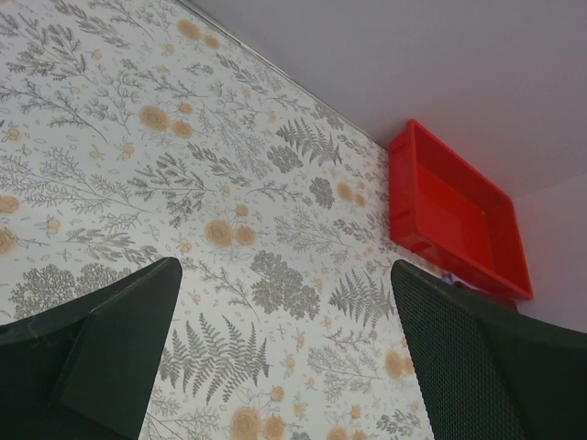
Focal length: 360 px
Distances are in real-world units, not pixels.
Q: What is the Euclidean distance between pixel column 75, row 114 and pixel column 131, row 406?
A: Approx. 42.6 centimetres
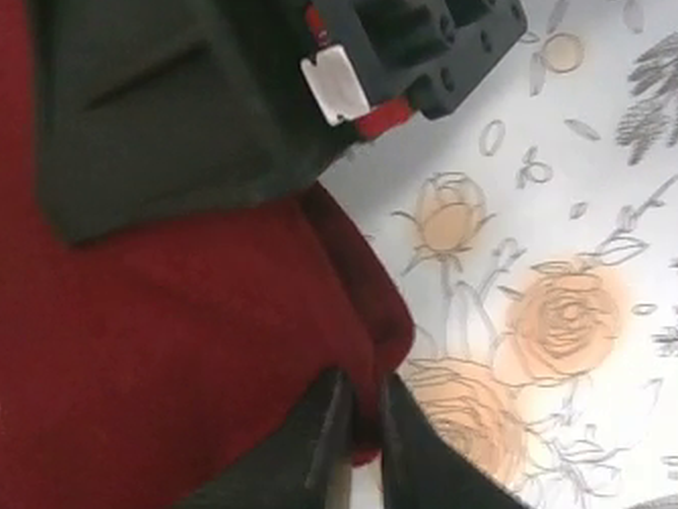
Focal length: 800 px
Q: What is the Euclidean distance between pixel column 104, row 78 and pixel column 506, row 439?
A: Approx. 12.9 centimetres
